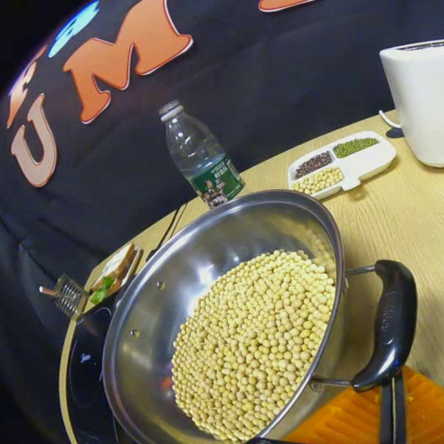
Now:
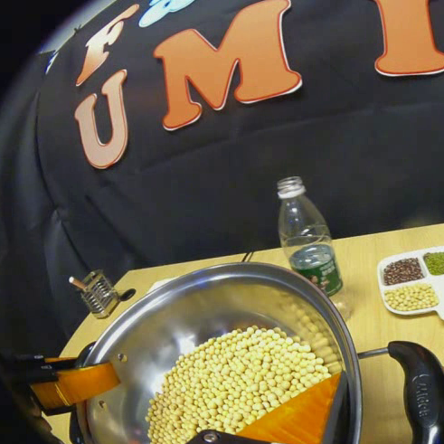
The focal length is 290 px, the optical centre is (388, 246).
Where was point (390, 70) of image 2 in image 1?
[273, 6]
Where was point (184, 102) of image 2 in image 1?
[94, 95]
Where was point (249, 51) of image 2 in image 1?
[141, 34]
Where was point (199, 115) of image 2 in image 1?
[109, 100]
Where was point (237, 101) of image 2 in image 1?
[139, 75]
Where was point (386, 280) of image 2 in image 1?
[296, 176]
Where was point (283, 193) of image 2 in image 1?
[163, 116]
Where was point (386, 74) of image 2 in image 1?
[270, 11]
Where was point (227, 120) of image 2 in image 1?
[134, 94]
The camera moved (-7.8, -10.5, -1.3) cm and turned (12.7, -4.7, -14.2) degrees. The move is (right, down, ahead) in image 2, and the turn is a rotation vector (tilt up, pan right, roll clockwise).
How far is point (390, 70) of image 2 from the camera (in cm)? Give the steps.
Match in image 1: (273, 6)
Lens distortion: too large to triangulate
Estimated depth ≈ 49.8 cm
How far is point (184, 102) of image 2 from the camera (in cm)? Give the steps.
Match in image 1: (94, 95)
Lens distortion: too large to triangulate
Estimated depth ≈ 43.6 cm
